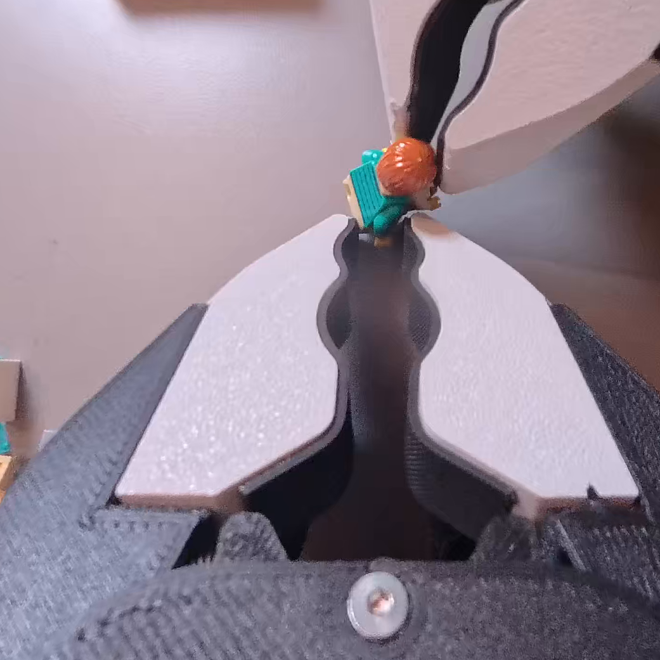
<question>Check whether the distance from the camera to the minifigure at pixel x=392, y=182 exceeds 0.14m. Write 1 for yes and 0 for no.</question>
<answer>0</answer>
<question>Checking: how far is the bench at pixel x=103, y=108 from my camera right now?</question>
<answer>approximately 15.7cm</answer>
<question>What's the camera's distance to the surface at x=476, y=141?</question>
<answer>approximately 9.3cm</answer>
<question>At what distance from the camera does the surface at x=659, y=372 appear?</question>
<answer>approximately 13.3cm</answer>
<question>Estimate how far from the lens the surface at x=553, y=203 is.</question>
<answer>approximately 13.9cm</answer>
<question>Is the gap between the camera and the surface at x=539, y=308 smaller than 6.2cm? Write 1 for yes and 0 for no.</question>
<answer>0</answer>
